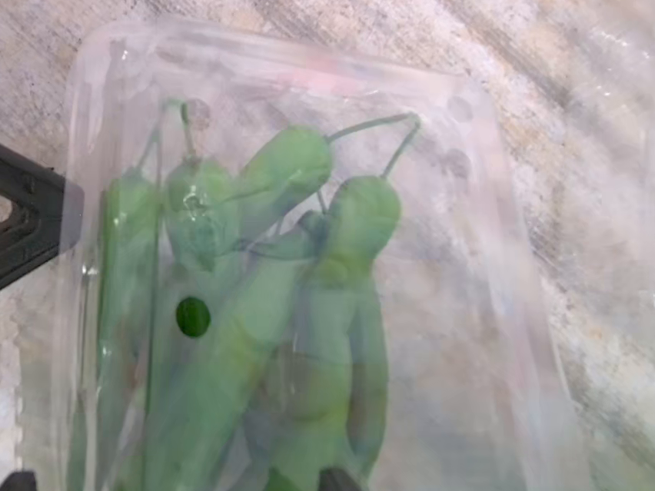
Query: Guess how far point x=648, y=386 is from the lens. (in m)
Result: ~0.286 m
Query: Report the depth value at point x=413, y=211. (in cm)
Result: ~24.7 cm
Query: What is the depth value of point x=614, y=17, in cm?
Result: ~33.7 cm
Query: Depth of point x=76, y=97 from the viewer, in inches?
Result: ~7.2 in
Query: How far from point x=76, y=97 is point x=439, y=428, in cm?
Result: ~19.0 cm
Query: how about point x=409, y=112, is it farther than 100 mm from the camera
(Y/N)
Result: Y
